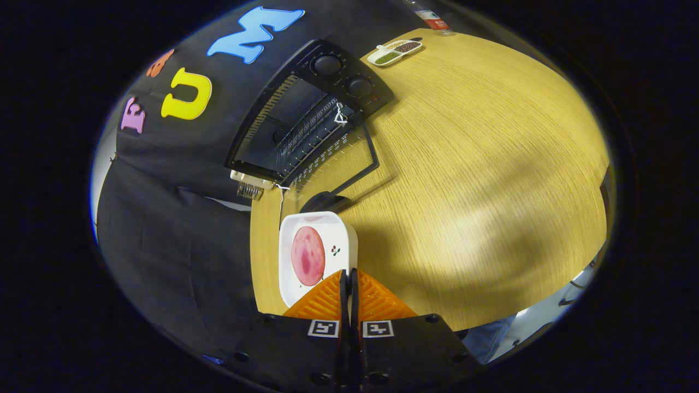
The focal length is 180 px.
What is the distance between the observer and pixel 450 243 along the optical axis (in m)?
0.177

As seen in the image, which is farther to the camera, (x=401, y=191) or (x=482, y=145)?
(x=401, y=191)

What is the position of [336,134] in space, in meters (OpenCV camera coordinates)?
(-0.033, -0.145, 0.300)

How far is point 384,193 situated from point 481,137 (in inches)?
6.34

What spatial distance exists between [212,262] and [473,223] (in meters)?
0.963

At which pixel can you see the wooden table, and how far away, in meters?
(480, 163), 0.162 meters

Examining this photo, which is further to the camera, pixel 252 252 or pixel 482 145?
pixel 252 252

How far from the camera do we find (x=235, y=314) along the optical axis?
1.749 feet

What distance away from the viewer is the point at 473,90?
0.161 meters

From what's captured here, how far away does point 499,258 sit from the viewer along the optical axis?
0.132 meters

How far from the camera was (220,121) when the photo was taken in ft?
1.819

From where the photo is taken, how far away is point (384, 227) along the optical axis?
0.792 ft

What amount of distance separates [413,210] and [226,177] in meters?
1.053

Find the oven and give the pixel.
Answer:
(306,109)

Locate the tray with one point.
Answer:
(344,234)

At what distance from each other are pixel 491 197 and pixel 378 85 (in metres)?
0.237

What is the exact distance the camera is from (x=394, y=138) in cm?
25.0

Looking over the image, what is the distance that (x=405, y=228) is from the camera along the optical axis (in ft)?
0.721

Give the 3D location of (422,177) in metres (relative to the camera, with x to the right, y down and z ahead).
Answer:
(0.087, -0.039, 0.213)
